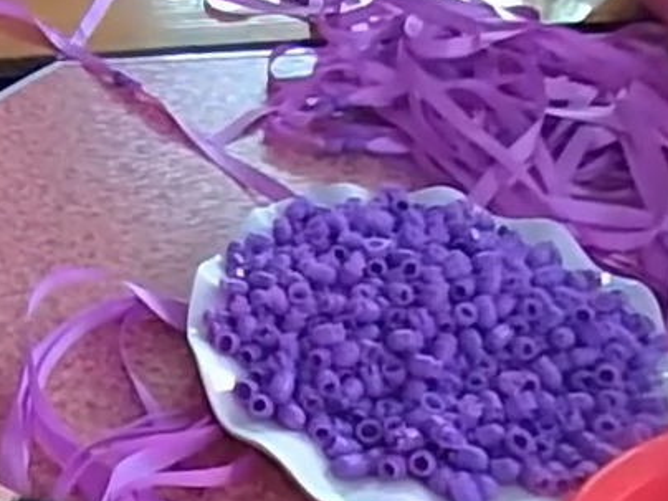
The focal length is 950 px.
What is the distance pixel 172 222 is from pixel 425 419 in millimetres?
169

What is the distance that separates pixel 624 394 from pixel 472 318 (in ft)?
0.189

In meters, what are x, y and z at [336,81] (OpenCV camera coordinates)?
(0.000, -0.094, 0.542)

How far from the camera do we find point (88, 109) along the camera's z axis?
1.720 ft

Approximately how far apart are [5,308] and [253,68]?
248 mm

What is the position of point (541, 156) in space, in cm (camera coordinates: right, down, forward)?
(10.0, -4.7, 51.3)

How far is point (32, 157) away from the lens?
480mm

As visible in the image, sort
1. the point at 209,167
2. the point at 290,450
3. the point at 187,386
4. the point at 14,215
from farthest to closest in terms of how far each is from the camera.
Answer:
the point at 209,167, the point at 14,215, the point at 187,386, the point at 290,450

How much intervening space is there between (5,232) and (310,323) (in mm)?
160

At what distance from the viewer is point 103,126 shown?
0.512m

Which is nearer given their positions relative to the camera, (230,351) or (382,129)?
(230,351)

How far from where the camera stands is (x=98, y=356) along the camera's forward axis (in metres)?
0.379

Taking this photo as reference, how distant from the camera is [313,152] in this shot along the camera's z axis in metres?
0.519

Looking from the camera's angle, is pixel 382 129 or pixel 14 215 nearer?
pixel 14 215

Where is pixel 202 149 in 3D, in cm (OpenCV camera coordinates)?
(-7.1, -5.4, 50.9)

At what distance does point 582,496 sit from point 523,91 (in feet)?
0.912

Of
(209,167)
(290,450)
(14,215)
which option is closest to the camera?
(290,450)

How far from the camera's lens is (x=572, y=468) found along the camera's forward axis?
1.147 ft

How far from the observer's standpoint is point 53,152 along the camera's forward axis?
48.5cm

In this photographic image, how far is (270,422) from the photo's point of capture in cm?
34.5

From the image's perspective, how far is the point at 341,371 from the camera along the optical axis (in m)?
0.358

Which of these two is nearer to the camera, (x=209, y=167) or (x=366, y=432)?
(x=366, y=432)

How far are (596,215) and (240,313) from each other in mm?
201
